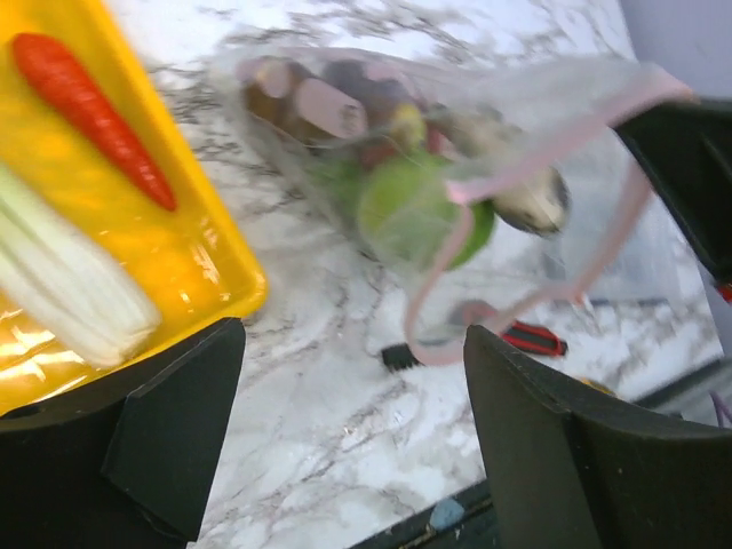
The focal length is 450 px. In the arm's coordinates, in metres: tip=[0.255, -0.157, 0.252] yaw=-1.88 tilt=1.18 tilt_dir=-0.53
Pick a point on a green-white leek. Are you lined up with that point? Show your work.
Green-white leek: pixel (66, 283)
Spot straight below the gripper: (224, 369)
Error right in the picture ≈ -0.107 m
Error up in the picture ≈ 0.049 m
Picture right, in the arm's axes = (cos(yaw), sin(yaw)) = (cos(-1.88), sin(-1.88)) = (-0.304, -0.953)
Picture up, in the arm's axes = (-sin(yaw), cos(yaw)) = (0.953, -0.304)
Move = error right * picture right + error up * picture up = -0.107 * (-0.304, -0.953) + 0.049 * (0.953, -0.304) = (0.079, 0.087) m
New position = tip + move = (0.255, -0.157) + (0.079, 0.087) = (0.334, -0.070) m
Distance to move = sqrt(0.079^2 + 0.087^2) = 0.118 m
Lined up (within 0.02 m)? 0.118 >= 0.02, so no
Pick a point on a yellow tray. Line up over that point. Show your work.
Yellow tray: pixel (189, 257)
Spot straight below the gripper: (224, 369)
Error right in the picture ≈ -0.033 m
Error up in the picture ≈ 0.085 m
Picture right, in the arm's axes = (cos(yaw), sin(yaw)) = (cos(-1.88), sin(-1.88)) = (-0.304, -0.953)
Picture up, in the arm's axes = (-sin(yaw), cos(yaw)) = (0.953, -0.304)
Move = error right * picture right + error up * picture up = -0.033 * (-0.304, -0.953) + 0.085 * (0.953, -0.304) = (0.091, 0.006) m
New position = tip + move = (0.255, -0.157) + (0.091, 0.006) = (0.346, -0.151) m
Distance to move = sqrt(0.091^2 + 0.006^2) = 0.091 m
Lined up before moving (within 0.02 m)? 0.091 >= 0.02, so no
